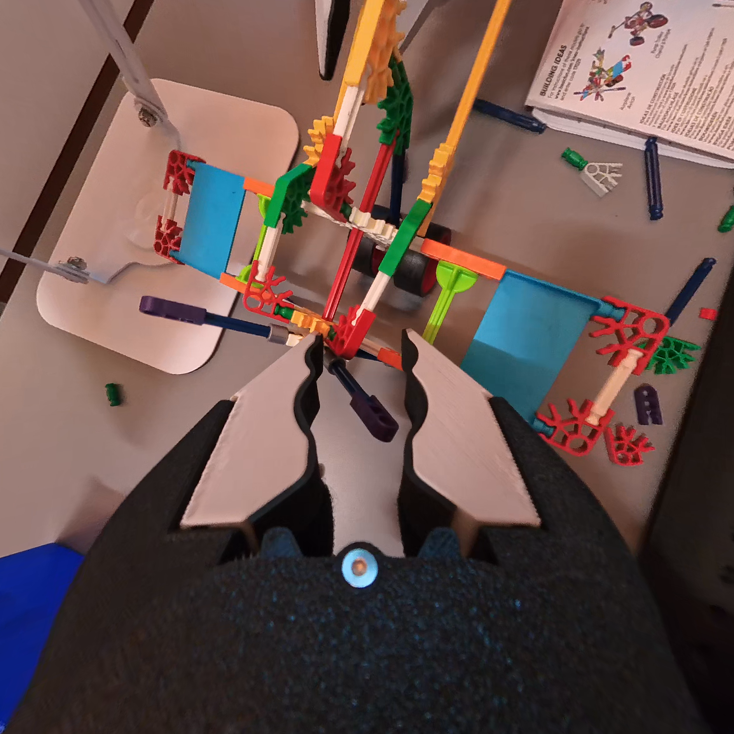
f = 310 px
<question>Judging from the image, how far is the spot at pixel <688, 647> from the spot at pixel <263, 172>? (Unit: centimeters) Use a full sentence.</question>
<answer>The straight-line distance between the spot at pixel <688, 647> and the spot at pixel <263, 172> is 39.7 centimeters.</answer>
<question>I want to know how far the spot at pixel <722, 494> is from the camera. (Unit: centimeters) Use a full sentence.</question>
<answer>Along the camera's viewing axis, the spot at pixel <722, 494> is 16.9 centimeters out.</answer>
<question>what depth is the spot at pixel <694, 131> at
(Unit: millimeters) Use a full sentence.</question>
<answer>The spot at pixel <694, 131> appears at a camera distance of 199 millimeters.</answer>
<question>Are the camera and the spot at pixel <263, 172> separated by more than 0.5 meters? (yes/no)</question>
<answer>No</answer>
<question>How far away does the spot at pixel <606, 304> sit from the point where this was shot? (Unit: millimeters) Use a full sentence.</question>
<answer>From where the picture was taken, the spot at pixel <606, 304> is about 121 millimeters away.</answer>
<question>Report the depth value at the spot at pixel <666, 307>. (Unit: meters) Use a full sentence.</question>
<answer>The distance between the lens and the spot at pixel <666, 307> is 0.202 meters.</answer>
